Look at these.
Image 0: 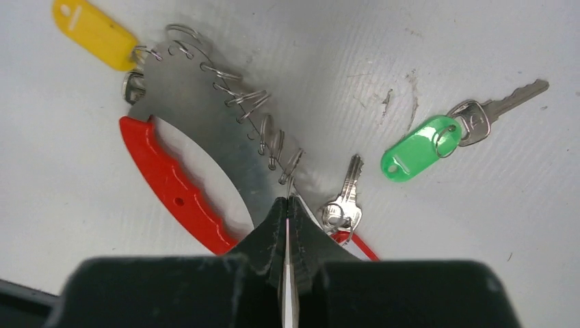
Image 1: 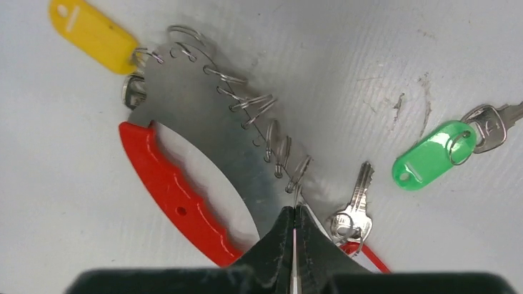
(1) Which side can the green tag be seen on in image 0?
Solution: right
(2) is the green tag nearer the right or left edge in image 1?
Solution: right
